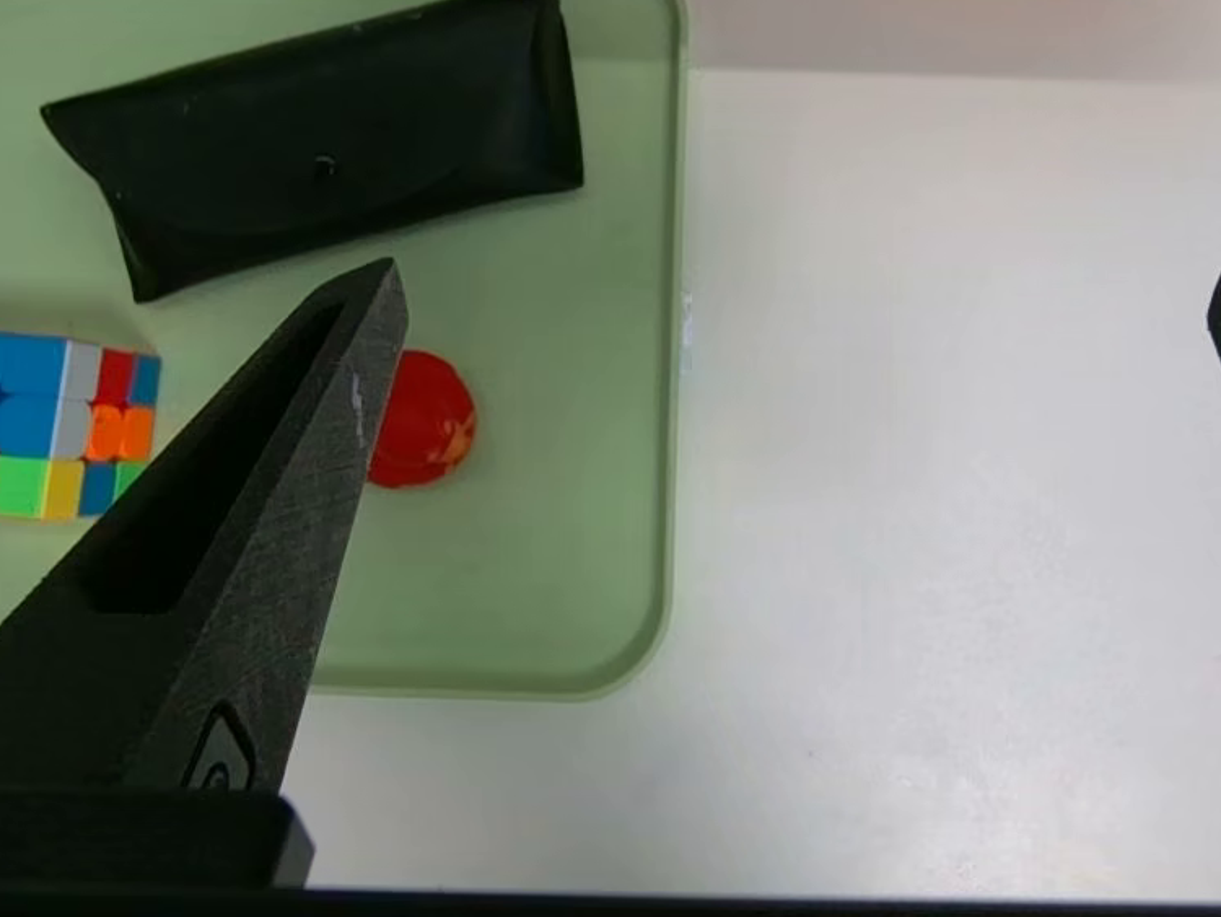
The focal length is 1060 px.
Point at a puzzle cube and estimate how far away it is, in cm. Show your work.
Position in the image: (13, 434)
Opposite edges: (4, 516), (21, 335)
Span in pixels = √((21 − 4)² + (516 − 335)²) = 182 px
Actual span ≈ 5.5 cm
Depth = focal length × actual span ÷ span in pixels = 1060 × 5.5 ÷ 182 = 32.0 cm
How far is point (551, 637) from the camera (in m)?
0.362
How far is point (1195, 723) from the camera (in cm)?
35.8
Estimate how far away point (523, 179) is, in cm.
36.9
